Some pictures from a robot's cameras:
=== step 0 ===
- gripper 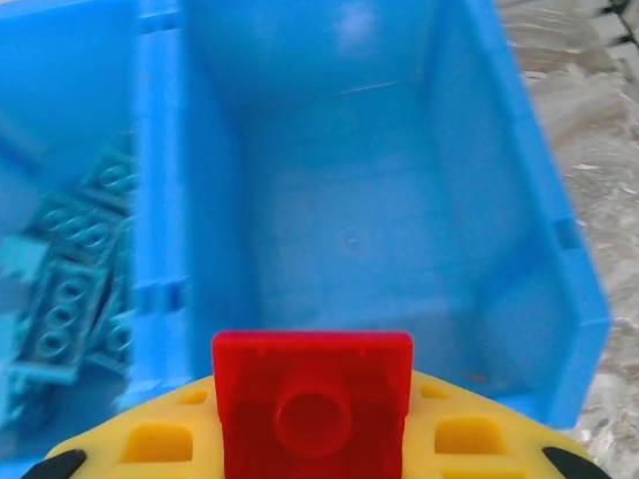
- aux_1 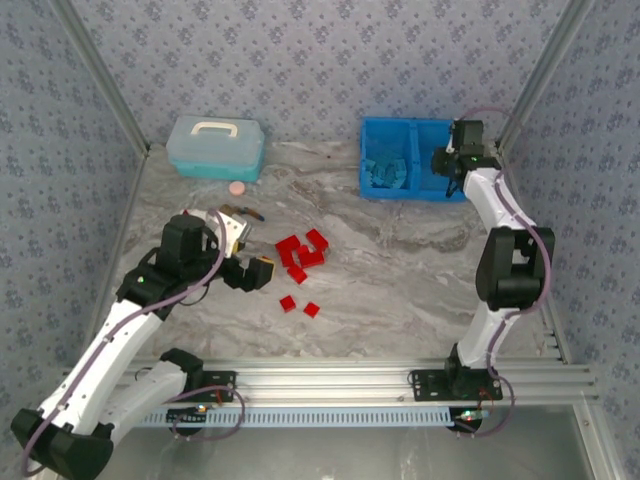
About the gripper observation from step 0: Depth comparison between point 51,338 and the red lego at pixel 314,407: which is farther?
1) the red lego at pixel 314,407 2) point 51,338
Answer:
2
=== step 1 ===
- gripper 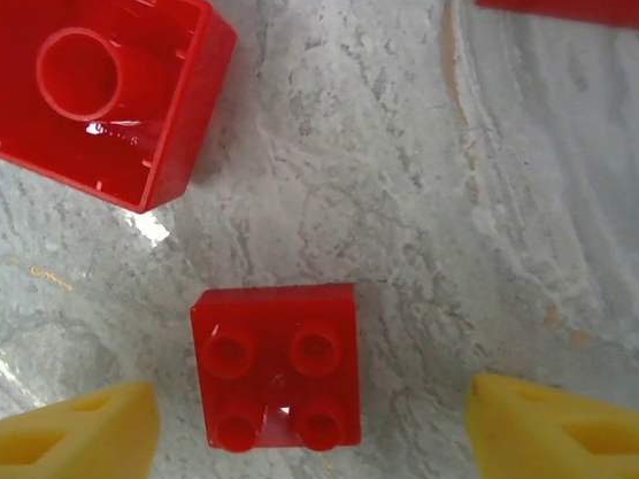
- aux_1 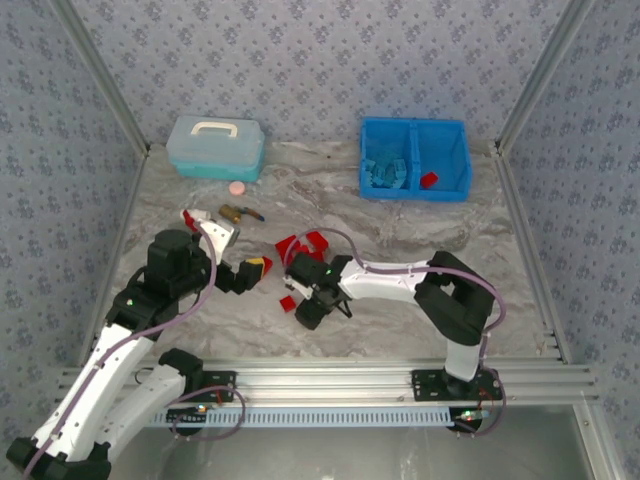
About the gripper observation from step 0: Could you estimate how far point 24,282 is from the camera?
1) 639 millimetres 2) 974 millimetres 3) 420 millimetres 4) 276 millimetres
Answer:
4
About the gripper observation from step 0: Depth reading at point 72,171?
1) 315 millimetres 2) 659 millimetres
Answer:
1
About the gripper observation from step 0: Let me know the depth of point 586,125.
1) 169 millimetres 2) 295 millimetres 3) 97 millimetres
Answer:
2
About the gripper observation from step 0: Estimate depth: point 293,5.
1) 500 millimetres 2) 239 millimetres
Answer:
2
